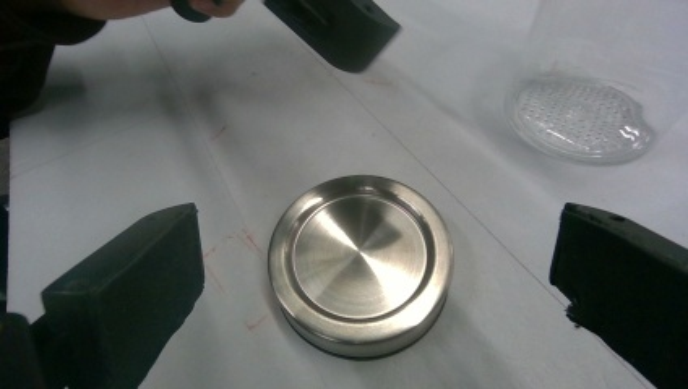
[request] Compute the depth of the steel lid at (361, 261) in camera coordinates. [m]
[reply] I'd estimate 0.135 m.
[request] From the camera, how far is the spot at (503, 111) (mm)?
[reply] The camera is 199 mm from the spot at (503, 111).
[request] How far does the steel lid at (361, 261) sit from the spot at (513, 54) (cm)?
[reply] My estimate is 18.4 cm.
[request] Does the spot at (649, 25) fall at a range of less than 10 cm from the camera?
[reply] No
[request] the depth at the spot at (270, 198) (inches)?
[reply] Depth: 7.0 in.
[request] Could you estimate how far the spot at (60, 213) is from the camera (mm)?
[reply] I'd estimate 183 mm.
